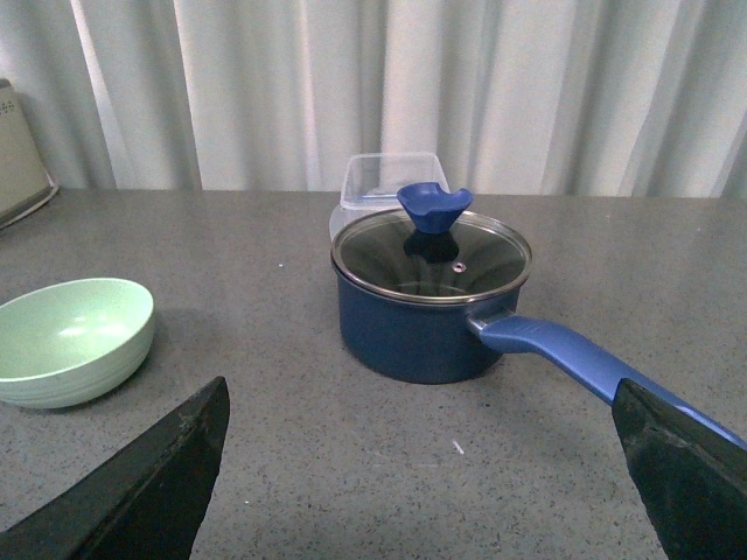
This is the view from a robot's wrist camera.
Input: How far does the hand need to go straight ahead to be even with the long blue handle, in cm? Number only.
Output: 12.2
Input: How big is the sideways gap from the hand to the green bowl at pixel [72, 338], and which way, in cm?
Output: left: 27.4
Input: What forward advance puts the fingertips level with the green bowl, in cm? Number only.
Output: 25.1
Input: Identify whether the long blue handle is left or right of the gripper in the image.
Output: right
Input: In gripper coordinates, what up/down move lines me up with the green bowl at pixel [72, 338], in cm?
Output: down: 17.4
